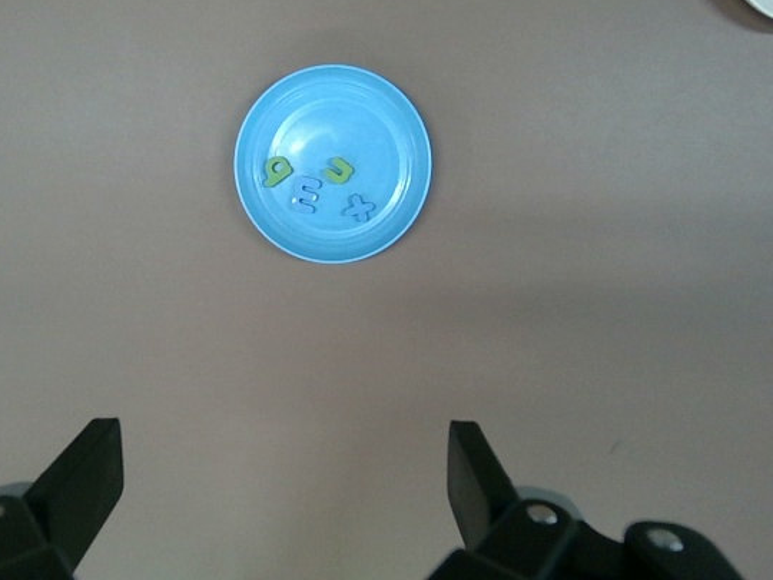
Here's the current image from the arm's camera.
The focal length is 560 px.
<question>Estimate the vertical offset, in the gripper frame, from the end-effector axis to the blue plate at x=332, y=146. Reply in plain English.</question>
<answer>Move 0.125 meters up.</answer>
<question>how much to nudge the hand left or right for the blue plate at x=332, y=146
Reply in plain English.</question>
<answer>0.023 meters to the right or so.</answer>
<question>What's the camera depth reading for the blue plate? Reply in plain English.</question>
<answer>Around 0.576 meters.</answer>
